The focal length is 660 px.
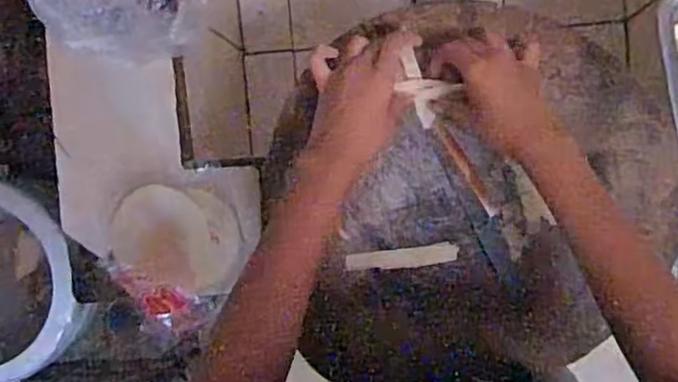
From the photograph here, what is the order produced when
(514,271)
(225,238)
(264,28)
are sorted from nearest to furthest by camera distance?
(514,271) < (225,238) < (264,28)

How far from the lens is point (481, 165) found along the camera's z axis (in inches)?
23.15

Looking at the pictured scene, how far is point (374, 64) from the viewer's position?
1.795 ft

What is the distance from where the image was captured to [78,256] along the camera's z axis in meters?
0.691

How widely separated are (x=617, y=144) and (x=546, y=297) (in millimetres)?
147

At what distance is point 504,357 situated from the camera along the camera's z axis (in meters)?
0.570

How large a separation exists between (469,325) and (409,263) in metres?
0.076

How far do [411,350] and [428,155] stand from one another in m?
0.175

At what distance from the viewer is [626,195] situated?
0.575m

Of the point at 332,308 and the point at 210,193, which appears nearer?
the point at 332,308

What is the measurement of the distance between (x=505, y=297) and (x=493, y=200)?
0.283ft

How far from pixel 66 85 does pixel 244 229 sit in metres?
0.226

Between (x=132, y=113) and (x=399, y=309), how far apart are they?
12.83 inches

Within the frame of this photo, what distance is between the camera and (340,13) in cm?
94.2

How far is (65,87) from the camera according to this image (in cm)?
66.6

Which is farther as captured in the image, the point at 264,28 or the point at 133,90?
the point at 264,28

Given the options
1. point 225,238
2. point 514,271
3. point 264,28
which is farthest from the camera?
point 264,28

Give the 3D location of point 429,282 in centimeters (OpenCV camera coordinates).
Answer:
(8.2, 8.2, 59.4)

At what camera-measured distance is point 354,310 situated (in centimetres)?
59.3

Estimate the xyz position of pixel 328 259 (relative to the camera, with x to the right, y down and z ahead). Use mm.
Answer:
(-9, 62, 601)

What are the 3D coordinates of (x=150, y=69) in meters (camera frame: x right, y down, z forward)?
(-0.182, -0.117, 0.649)

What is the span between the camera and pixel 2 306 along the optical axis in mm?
1014

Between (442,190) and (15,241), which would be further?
(15,241)
